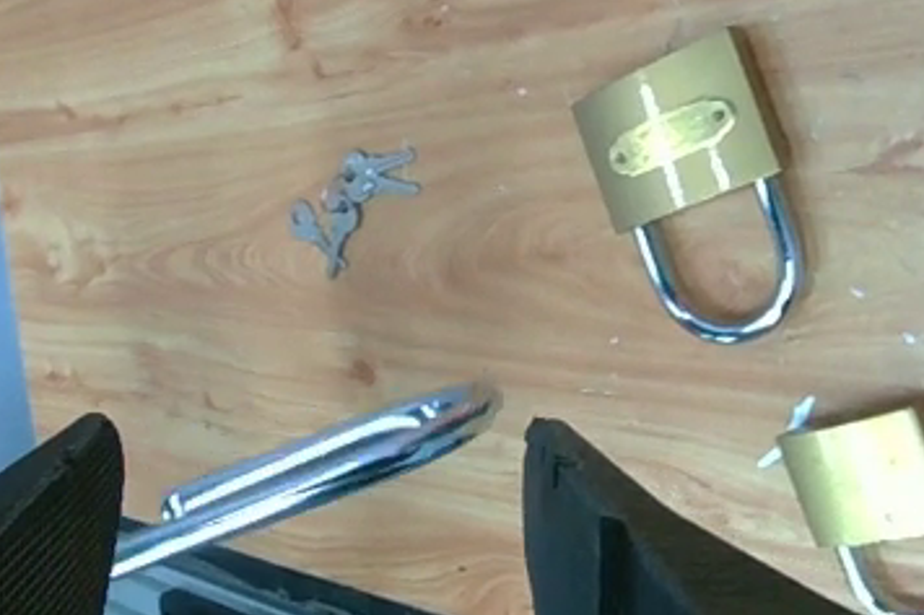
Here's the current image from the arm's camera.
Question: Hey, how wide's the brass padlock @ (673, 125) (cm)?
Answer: 6.1 centimetres

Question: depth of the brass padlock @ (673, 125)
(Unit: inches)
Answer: 14.7 inches

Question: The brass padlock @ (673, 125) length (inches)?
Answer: 3.9 inches

